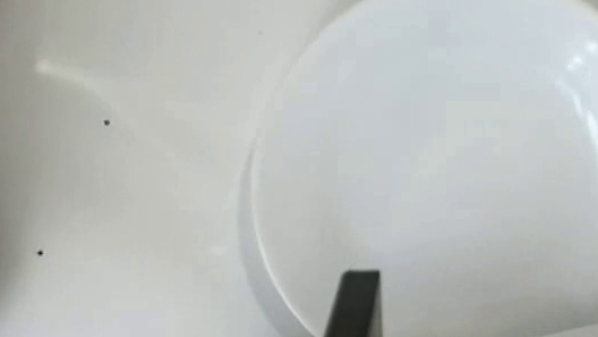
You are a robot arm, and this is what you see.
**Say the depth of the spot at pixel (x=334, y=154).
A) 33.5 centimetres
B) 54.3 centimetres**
A

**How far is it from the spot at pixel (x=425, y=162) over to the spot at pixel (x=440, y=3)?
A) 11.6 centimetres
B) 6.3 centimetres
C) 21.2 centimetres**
B

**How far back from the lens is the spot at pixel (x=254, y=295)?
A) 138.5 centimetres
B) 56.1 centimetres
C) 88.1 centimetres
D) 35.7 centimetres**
D

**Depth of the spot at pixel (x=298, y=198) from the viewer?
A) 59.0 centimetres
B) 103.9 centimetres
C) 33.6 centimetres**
C

